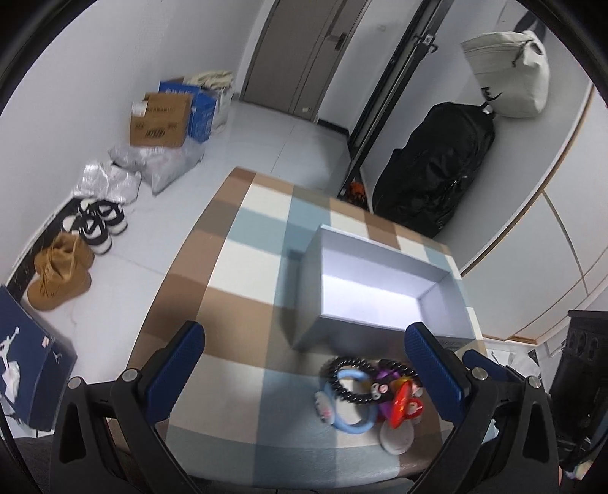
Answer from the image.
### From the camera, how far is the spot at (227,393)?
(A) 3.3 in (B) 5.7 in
B

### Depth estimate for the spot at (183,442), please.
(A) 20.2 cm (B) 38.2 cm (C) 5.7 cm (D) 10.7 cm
D

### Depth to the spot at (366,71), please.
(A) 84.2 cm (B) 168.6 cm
B

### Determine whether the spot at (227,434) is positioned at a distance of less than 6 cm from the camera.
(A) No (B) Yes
A

